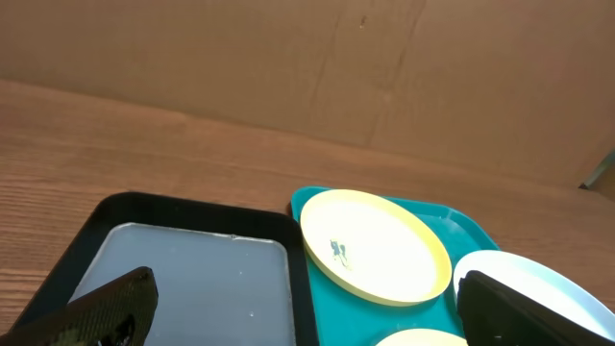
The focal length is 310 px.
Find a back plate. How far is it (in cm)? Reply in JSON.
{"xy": [374, 246], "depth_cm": 38.6}
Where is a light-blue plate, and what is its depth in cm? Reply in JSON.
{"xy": [538, 287], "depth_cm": 38.1}
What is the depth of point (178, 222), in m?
0.31
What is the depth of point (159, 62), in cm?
52.4
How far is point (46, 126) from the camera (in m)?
0.42
